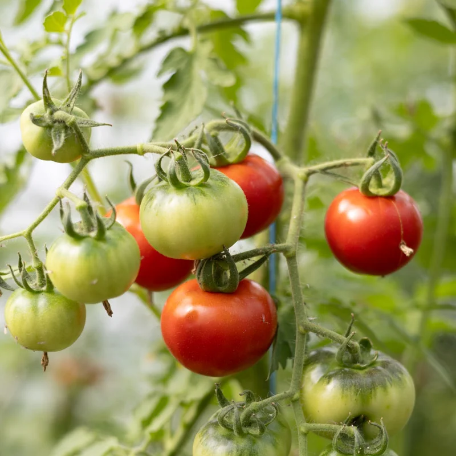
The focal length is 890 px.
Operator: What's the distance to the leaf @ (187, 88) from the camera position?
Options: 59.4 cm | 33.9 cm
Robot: 59.4 cm
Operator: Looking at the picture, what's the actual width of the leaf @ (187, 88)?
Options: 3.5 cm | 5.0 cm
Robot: 3.5 cm
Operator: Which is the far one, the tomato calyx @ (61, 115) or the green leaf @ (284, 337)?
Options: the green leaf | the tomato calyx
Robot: the green leaf
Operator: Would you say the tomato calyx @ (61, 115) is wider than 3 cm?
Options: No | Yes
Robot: Yes
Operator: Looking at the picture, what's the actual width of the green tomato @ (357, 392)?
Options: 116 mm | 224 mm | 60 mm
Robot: 60 mm
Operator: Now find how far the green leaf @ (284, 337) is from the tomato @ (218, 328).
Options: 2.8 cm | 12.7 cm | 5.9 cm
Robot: 5.9 cm
